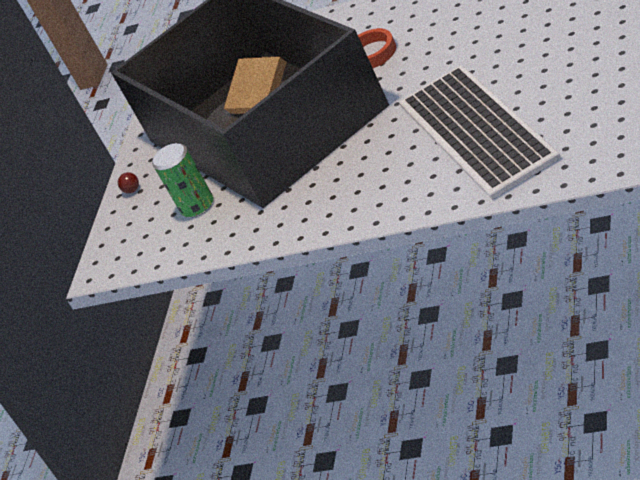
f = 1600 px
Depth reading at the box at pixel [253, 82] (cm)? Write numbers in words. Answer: two hundred ninety-two centimetres
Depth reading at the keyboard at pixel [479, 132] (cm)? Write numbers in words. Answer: two hundred sixty-five centimetres
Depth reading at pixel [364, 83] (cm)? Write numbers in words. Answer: two hundred seventy-nine centimetres
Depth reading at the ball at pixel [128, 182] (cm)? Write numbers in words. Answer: two hundred ninety-three centimetres
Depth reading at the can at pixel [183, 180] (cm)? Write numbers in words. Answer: two hundred seventy-seven centimetres
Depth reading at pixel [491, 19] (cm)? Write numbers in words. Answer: two hundred ninety-two centimetres
